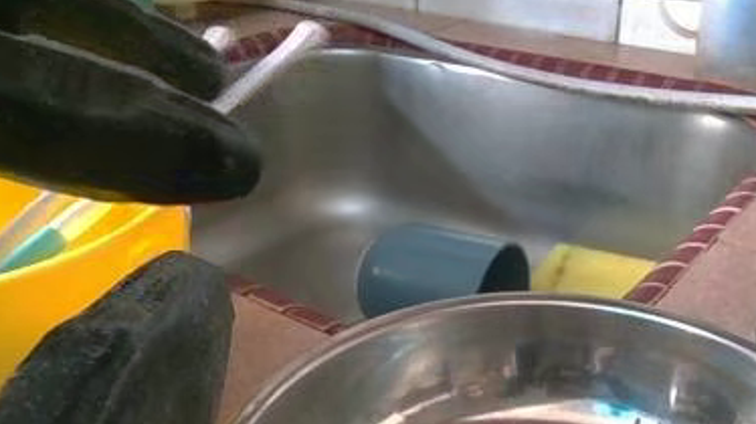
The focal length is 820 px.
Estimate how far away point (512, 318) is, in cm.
21.8
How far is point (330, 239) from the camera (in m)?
0.658
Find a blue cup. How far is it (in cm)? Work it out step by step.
Pixel: (415, 265)
Edge pixels: (357, 276), (521, 247)
Apparent span = sqrt((521 - 357)^2 + (276 - 247)^2) = 167 px
Physical span: about 10.3 cm
Distance = focal length * physical span / apparent span = 820 * 10.3 / 167 = 50.6 cm
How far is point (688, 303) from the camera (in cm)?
27.5
